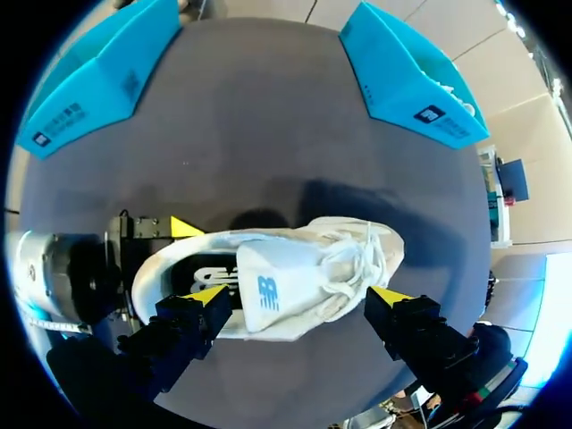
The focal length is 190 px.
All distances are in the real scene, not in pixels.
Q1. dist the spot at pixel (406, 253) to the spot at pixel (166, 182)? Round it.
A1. 38 cm

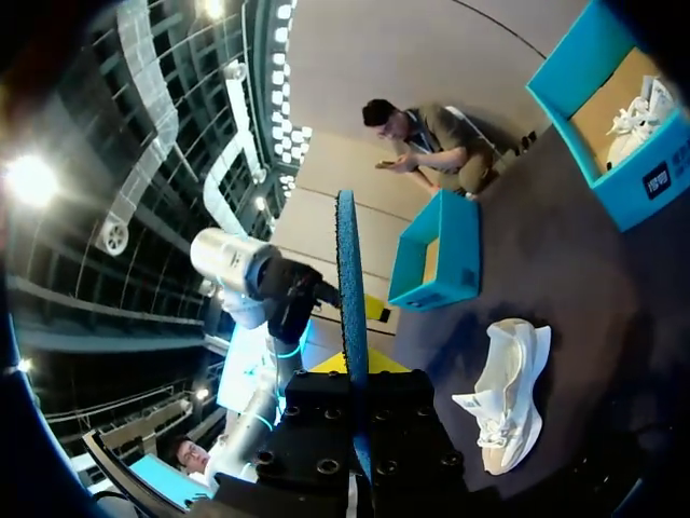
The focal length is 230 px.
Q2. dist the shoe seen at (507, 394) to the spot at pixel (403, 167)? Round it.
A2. 113 cm

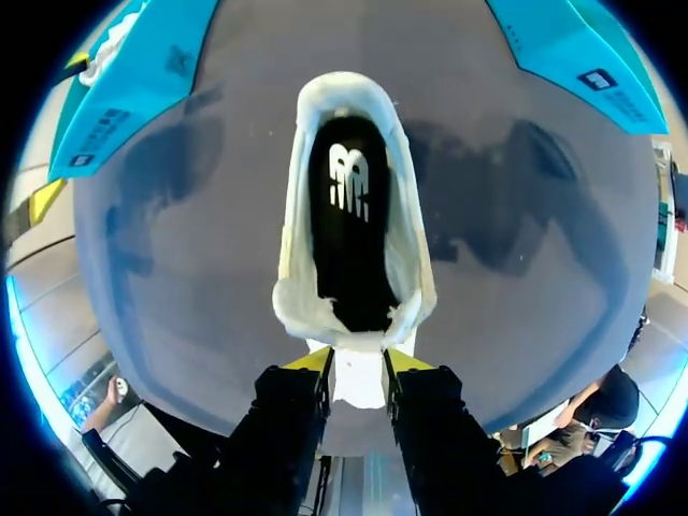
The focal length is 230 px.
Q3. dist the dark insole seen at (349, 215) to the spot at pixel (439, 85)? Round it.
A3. 17 cm

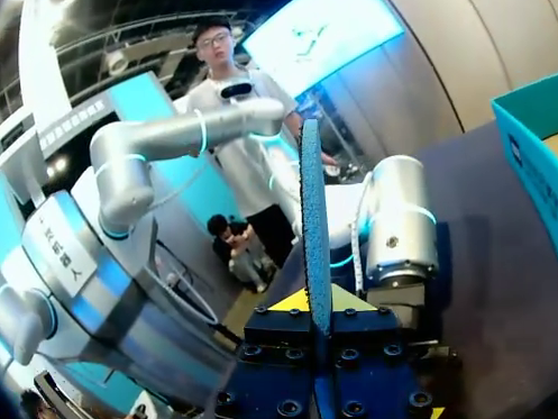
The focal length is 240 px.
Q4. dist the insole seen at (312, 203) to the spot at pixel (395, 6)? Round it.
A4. 179 cm

